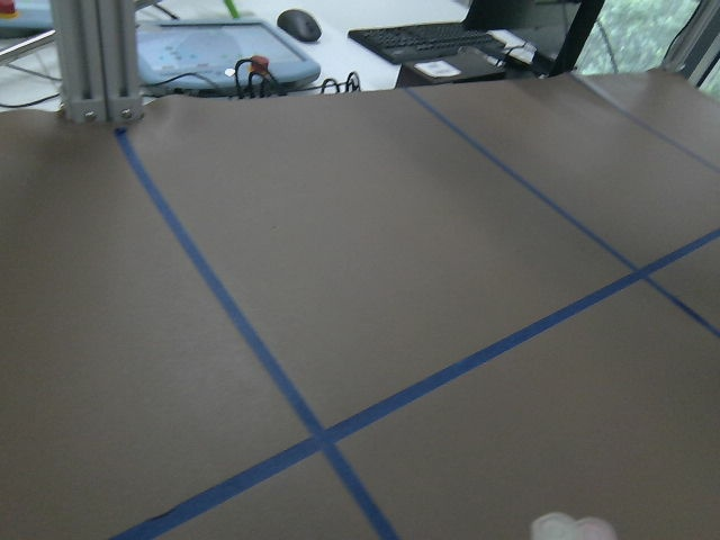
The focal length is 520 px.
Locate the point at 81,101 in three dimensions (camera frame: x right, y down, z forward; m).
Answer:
(-0.249, -0.152, 0.466)

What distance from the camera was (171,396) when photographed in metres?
0.314

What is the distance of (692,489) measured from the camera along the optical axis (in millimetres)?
356

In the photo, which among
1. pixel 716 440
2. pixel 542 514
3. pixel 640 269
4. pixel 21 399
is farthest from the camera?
pixel 640 269

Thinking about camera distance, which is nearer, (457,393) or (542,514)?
(542,514)

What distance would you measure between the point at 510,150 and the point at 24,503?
2.007ft

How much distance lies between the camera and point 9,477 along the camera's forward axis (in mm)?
261

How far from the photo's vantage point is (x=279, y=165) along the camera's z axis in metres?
0.517

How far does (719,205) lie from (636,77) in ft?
1.525

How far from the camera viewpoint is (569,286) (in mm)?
490

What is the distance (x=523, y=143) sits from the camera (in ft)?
2.279

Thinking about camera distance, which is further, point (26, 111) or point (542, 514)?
point (26, 111)

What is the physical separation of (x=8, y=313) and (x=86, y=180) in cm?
14.7

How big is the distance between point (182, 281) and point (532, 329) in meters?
0.281

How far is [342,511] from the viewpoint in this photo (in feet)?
0.950

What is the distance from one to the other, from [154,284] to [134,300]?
0.020m

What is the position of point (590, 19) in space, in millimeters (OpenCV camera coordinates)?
(442, -486, 1002)

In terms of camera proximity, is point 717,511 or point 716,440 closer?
point 717,511

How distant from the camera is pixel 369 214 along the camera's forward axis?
49.6cm

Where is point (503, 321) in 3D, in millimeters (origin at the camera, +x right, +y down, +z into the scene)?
(119, 41, 433)

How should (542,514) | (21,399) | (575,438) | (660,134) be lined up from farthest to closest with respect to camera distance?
(660,134), (575,438), (542,514), (21,399)

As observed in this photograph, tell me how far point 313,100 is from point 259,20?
45.5cm

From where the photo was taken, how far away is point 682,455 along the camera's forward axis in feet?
1.236
